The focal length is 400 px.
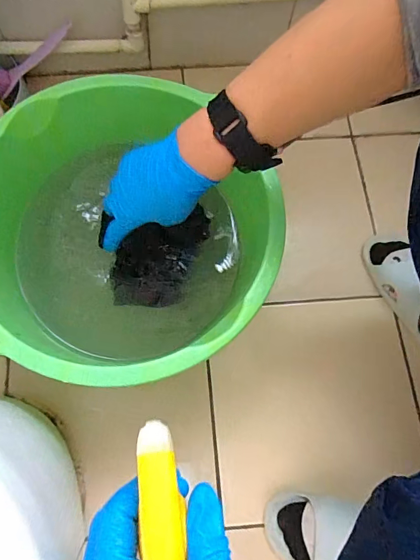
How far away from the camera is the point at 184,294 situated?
0.546 metres

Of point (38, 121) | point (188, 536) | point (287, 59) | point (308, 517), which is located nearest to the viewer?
point (188, 536)

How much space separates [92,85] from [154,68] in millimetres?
316

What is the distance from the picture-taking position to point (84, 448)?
564 millimetres

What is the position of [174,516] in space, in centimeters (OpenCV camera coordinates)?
(-1.8, 11.5, 19.9)

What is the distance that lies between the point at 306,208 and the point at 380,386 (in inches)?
11.96

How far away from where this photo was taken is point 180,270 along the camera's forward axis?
0.547 m

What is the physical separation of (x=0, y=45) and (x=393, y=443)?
886mm

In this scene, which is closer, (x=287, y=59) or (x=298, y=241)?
(x=287, y=59)

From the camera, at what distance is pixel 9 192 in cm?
49.3

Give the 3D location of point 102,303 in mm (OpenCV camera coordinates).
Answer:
(-147, 31, 536)

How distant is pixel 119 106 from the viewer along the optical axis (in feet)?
1.640

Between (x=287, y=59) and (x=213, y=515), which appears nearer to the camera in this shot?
(x=213, y=515)

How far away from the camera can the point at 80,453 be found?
1.838ft

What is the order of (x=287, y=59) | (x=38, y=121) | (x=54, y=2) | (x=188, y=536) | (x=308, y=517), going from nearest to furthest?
(x=188, y=536)
(x=287, y=59)
(x=38, y=121)
(x=308, y=517)
(x=54, y=2)

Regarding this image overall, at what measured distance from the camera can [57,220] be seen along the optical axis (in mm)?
531

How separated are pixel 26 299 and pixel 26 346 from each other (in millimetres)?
130

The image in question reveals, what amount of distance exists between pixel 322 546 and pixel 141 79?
618 millimetres

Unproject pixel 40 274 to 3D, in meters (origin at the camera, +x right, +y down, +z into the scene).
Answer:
(-0.224, -0.008, 0.512)

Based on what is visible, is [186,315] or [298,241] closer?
[186,315]

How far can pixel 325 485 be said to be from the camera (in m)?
0.596

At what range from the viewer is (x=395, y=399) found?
2.115ft

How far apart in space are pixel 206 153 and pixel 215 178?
0.025 m
